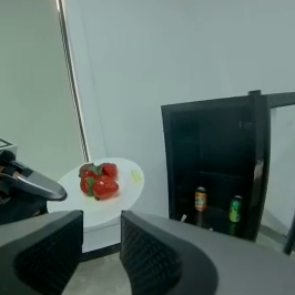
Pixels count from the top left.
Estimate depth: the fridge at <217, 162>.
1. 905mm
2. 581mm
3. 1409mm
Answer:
1
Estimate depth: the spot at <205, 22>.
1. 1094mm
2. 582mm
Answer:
1
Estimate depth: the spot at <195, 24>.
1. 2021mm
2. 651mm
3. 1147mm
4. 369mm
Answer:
3
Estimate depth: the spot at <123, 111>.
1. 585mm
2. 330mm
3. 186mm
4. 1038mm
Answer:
4
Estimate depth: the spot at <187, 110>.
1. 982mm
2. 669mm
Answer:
2
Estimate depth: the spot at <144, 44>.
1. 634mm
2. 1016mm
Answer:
2
